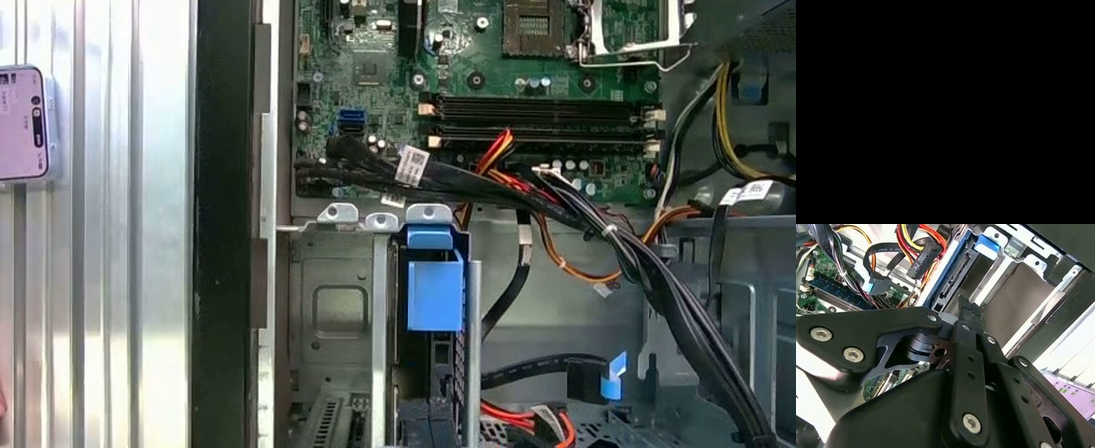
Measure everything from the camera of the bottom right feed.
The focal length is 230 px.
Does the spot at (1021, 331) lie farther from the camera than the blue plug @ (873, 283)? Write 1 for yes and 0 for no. 1
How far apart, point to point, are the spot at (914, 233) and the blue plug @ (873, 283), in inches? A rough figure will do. Estimated: 2 inches.
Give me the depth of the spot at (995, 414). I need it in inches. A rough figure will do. Close to 3 inches.
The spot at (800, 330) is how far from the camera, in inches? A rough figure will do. About 3 inches.
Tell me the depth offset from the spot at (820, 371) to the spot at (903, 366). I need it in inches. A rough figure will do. Roughly 2 inches farther from the camera.
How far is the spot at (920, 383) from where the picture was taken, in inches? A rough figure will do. The depth is 3 inches.
